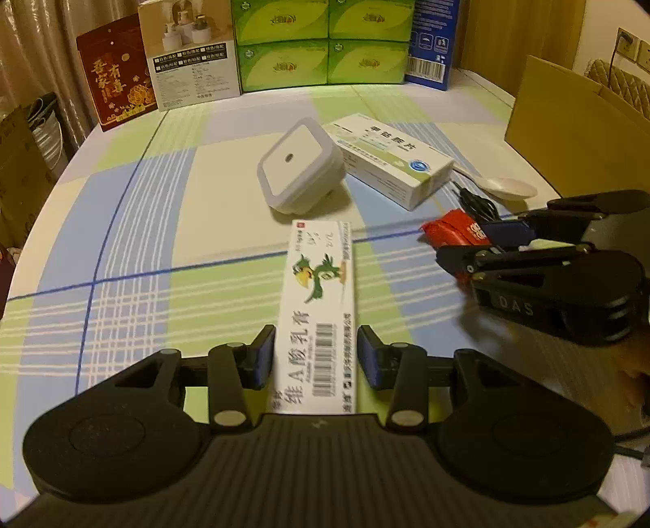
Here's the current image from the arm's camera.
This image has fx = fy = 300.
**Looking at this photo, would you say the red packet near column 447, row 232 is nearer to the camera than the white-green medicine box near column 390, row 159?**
Yep.

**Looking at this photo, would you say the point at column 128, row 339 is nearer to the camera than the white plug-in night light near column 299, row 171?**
Yep.

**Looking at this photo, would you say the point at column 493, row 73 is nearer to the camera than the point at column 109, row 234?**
Nope.

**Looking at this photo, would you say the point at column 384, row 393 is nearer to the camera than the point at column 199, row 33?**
Yep.

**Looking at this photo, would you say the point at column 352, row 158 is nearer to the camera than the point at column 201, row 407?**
Nope.

